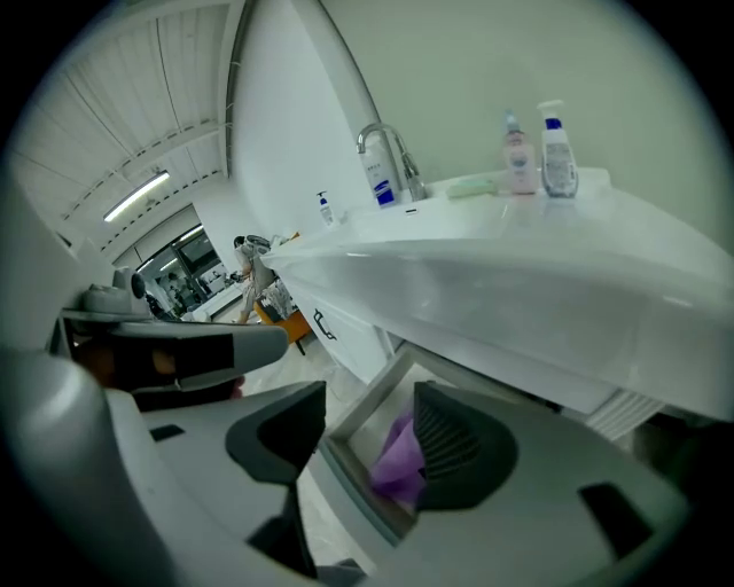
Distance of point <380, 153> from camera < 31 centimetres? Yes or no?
No.

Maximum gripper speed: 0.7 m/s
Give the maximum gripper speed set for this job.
0.7 m/s

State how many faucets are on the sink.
One faucet

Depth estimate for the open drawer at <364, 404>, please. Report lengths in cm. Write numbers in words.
Twenty-seven centimetres.

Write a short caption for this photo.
A gripper at work beside a white bathroom-style sink.

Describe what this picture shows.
A gripper reaches toward an open drawer with a purple cloth inside, beneath a white sink with a curved metal faucet and several pump bottles, with a larger room in the background.

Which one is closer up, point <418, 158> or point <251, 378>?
Point <418, 158>.

